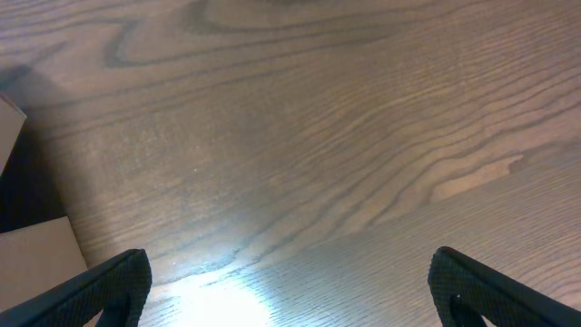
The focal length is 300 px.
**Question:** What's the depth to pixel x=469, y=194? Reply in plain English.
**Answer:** I'd say 33.4 centimeters.

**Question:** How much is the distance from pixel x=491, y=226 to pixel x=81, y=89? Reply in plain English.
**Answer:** Somewhere around 47.3 centimeters.

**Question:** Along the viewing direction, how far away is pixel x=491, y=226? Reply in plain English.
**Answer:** Somewhere near 33.7 centimeters.

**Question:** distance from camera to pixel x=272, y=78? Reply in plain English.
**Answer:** 31.4 centimeters from the camera.

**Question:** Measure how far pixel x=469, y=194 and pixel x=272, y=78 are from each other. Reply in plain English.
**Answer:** Roughly 25.8 centimeters in a straight line.

